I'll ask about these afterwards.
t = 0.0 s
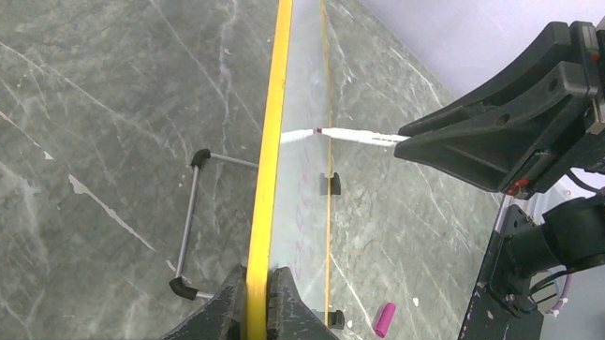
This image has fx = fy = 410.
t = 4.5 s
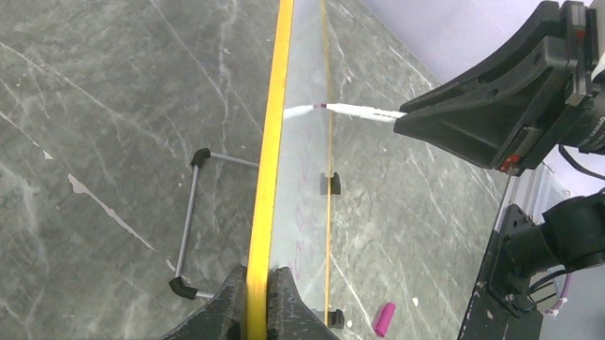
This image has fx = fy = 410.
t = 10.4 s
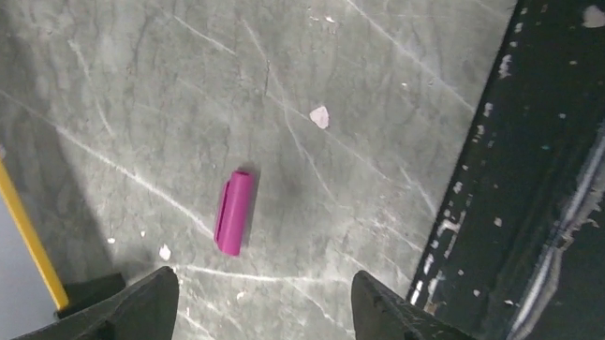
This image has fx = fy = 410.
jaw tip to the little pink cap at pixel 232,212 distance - 6 cm
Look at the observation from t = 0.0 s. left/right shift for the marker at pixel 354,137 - right: 6 cm
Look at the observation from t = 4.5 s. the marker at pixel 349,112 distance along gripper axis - 21 cm
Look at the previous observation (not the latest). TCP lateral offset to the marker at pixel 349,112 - right: 6 cm
